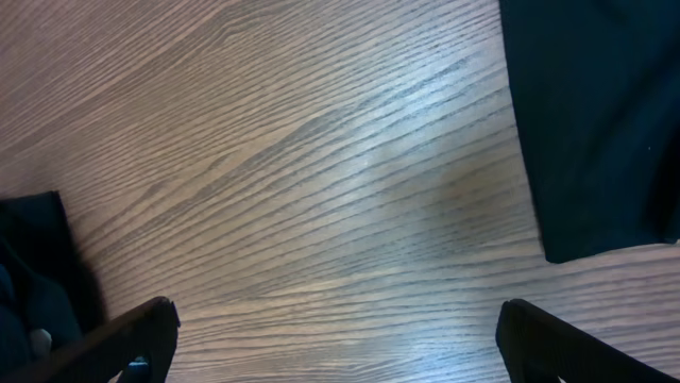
Sideways move to line up with the black cloth seen at (593,48), please. Answer in inches. Tell me briefly.
Answer:
Roughly 5.7 inches right.
What's the forward offset of the black cloth seen at (593,48) from the fingertips along the tool axis, in inches? Tell me briefly.
Answer:
5.4 inches more.
